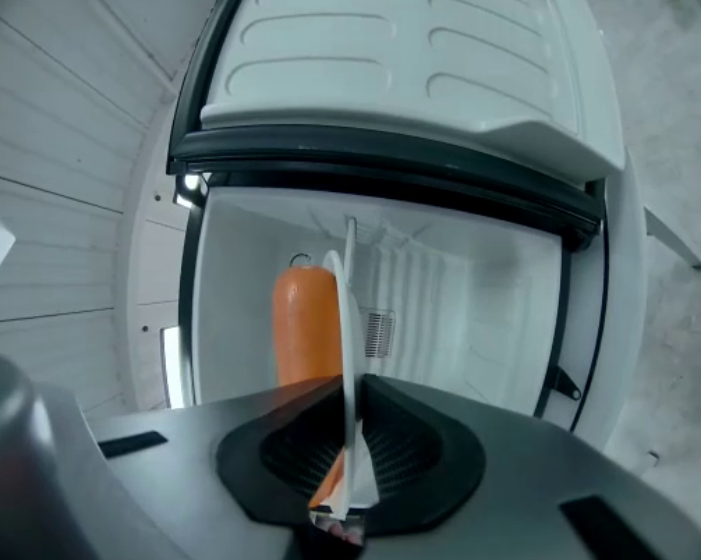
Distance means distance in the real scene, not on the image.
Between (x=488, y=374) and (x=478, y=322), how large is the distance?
0.095 m

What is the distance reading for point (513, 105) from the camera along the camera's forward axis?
110mm

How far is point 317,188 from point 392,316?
0.292 m

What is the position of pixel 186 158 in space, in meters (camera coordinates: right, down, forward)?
(-0.148, -0.108, 0.145)

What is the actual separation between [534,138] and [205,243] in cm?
32.2

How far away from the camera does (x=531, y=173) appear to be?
0.432 feet

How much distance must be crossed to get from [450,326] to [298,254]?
1.117ft

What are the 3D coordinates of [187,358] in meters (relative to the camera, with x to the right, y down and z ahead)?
(-0.188, 0.091, 0.201)

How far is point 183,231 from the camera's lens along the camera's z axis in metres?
1.872

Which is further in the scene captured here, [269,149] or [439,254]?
[439,254]

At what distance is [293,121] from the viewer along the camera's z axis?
0.136m

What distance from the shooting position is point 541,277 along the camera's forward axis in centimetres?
21.4

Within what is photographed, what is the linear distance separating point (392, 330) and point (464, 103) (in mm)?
373

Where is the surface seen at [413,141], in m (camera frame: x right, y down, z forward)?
(0.046, -0.102, 0.134)

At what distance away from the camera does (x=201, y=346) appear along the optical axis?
0.677ft

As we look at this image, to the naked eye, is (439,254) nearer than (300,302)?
No

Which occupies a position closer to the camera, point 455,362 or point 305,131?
point 305,131

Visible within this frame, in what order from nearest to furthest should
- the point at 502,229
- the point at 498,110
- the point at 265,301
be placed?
the point at 498,110
the point at 502,229
the point at 265,301

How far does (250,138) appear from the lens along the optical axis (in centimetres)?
13.7

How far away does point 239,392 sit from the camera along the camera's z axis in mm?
276

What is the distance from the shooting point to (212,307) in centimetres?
22.3

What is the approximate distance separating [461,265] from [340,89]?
1.243 ft

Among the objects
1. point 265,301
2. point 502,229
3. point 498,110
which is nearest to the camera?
point 498,110
